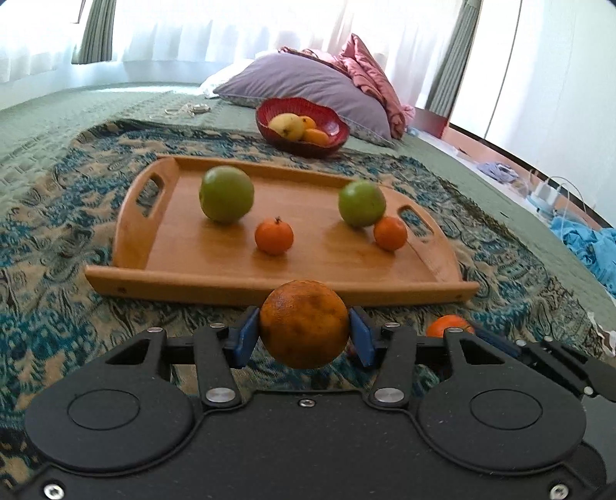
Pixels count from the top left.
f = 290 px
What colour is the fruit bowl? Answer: dark red
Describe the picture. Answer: A black gripper holds an orange fruit in front of a wooden tray with two green and two orange fruits, set on a bed with a bowl of fruit and a pillow behind it.
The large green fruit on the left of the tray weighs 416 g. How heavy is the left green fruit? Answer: 416 g
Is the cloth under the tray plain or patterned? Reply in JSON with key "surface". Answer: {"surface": "patterned"}
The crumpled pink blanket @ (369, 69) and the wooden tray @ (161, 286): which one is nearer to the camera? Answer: wooden tray
